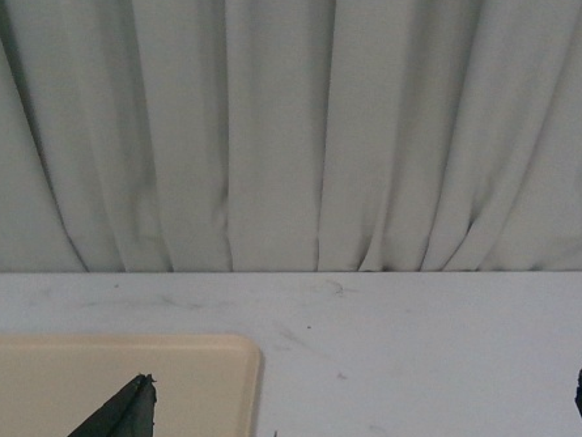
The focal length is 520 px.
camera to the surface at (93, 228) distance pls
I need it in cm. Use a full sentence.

From where the picture was taken, the surface at (93, 228) is about 59.4 cm away.

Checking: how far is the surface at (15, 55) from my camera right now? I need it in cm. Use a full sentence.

Measured from the camera, the surface at (15, 55) is 50.5 cm away.

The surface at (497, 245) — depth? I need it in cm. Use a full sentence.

From where the picture was taken, the surface at (497, 245) is about 59.2 cm away.

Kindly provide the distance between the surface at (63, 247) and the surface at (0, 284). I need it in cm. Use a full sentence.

distance from the surface at (63, 247) to the surface at (0, 284) is roughly 9.2 cm

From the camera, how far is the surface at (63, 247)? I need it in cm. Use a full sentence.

Seen from the camera, the surface at (63, 247) lies at a depth of 61.1 cm.

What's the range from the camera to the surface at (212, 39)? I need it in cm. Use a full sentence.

Looking through the camera, the surface at (212, 39) is about 47.6 cm away.

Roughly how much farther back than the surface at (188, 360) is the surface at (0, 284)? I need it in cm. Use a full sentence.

The surface at (0, 284) is farther from the camera than the surface at (188, 360) by 13.1 cm.

